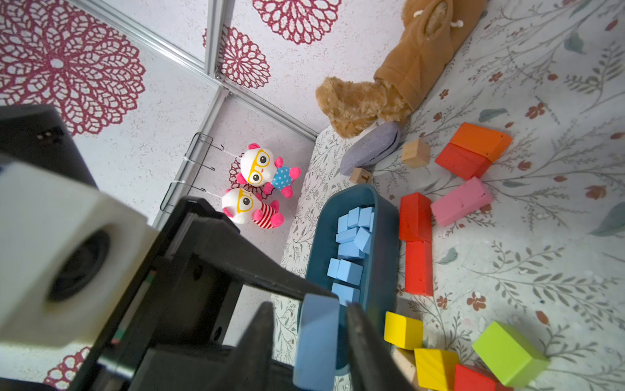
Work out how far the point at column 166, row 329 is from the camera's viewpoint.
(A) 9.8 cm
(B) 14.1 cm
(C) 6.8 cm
A
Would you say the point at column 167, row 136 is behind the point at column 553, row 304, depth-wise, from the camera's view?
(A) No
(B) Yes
B
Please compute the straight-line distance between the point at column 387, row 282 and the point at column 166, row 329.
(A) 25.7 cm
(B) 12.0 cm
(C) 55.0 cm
A
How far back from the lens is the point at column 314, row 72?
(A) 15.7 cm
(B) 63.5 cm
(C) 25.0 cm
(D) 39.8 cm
B
